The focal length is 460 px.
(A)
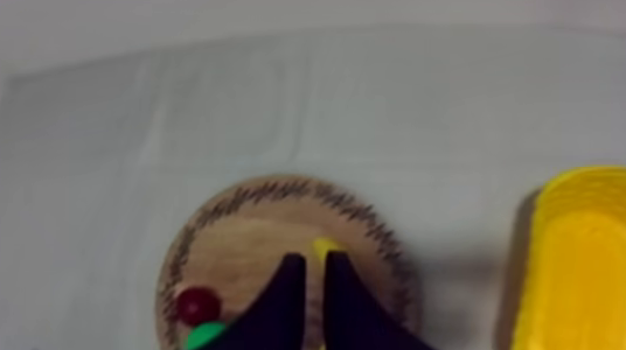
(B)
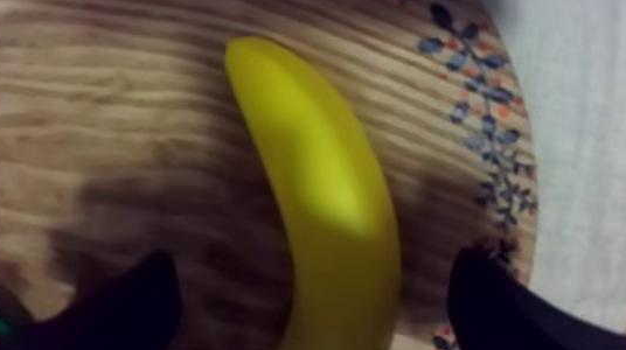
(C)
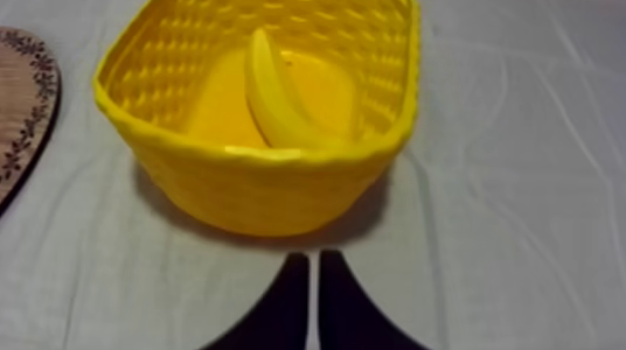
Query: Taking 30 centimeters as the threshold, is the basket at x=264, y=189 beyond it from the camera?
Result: no
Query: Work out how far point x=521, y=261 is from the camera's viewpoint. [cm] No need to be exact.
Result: approx. 30 centimeters
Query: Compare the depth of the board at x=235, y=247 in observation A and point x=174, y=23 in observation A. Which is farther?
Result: point x=174, y=23 in observation A
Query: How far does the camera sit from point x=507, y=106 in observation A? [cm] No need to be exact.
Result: approx. 50 centimeters
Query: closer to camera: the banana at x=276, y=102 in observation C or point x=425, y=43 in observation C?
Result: the banana at x=276, y=102 in observation C
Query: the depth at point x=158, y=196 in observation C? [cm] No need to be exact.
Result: approx. 31 centimeters
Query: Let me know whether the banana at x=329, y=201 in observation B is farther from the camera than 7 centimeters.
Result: yes
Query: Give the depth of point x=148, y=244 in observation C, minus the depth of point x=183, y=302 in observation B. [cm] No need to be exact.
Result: 13 centimeters
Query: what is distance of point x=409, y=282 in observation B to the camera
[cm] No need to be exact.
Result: approx. 15 centimeters
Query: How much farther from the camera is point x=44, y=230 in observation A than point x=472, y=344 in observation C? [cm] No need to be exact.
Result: 34 centimeters
